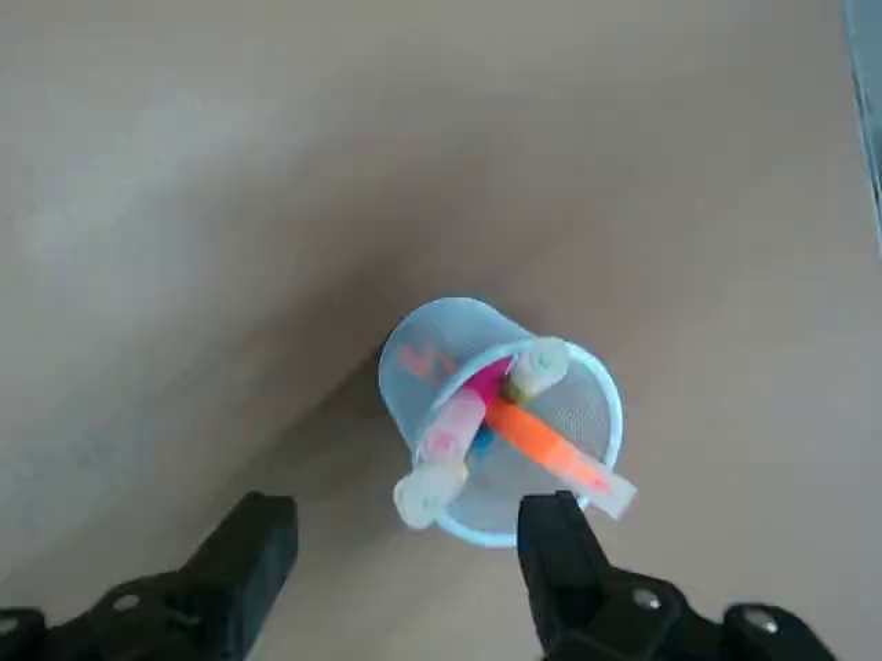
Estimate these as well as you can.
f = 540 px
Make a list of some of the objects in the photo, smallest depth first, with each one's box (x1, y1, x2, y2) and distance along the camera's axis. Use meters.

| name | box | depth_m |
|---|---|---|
| pink marker | [419, 387, 486, 461] | 0.182 |
| orange highlighter | [485, 397, 637, 519] | 0.216 |
| blue mesh cup | [379, 297, 623, 548] | 0.237 |

